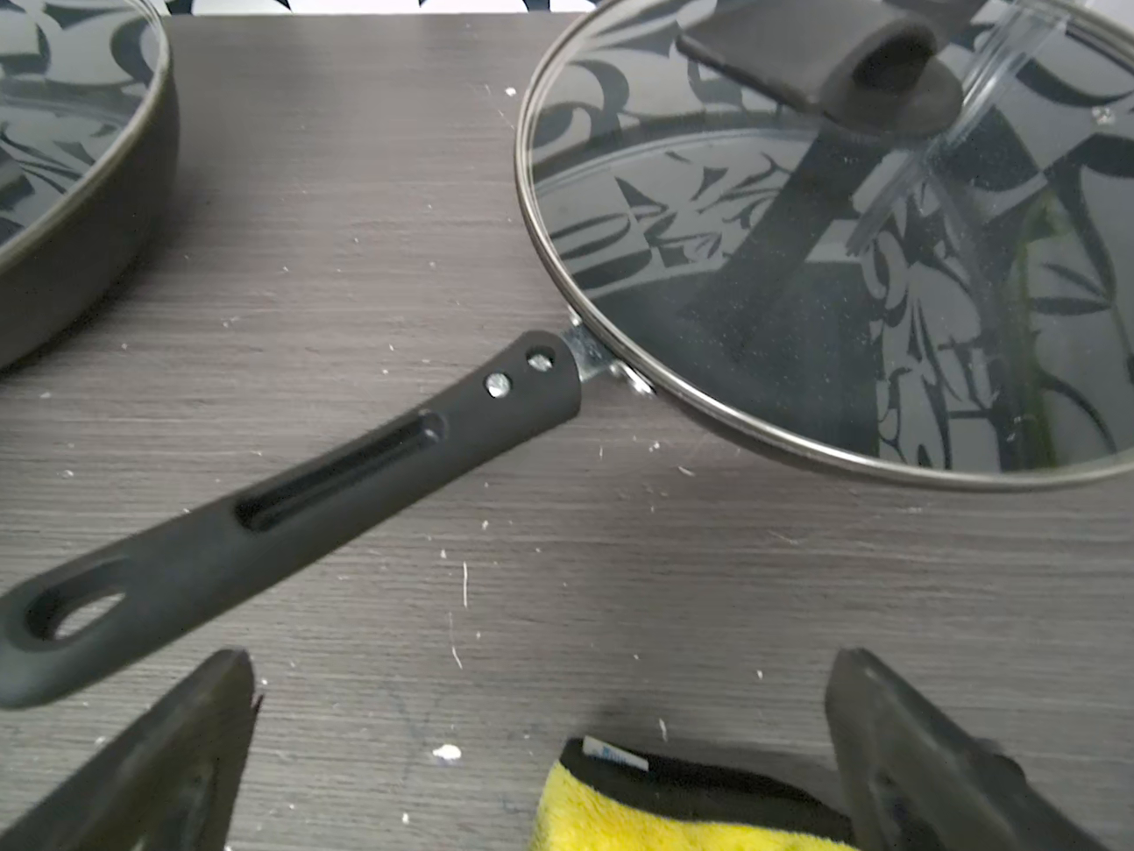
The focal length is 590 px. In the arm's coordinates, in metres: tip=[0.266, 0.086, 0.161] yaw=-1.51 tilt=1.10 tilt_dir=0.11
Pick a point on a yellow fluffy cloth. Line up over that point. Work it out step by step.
Yellow fluffy cloth: at (669, 809)
Where the gripper would land: (593, 745)
Offset right in the picture ≈ 0.024 m
Offset up in the picture ≈ -0.016 m
Picture right, in the arm's axes = (cos(yaw), sin(yaw)) = (cos(-1.51), sin(-1.51)) = (0.061, -0.998)
Picture up, in the arm's axes = (-sin(yaw), cos(yaw)) = (0.998, 0.061)
Move = offset right · picture right + offset up · picture up = 0.024 · (0.061, -0.998) + (-0.016) · (0.998, 0.061) = (-0.015, -0.025) m
Goal = tip + move = (0.266, 0.086) + (-0.015, -0.025) = (0.251, 0.061) m
Distance to move = √((-0.015)² + (-0.025)²) = 0.029 m
Lined up before the move (within 0.02 m)? 0.029 ≥ 0.02, so no
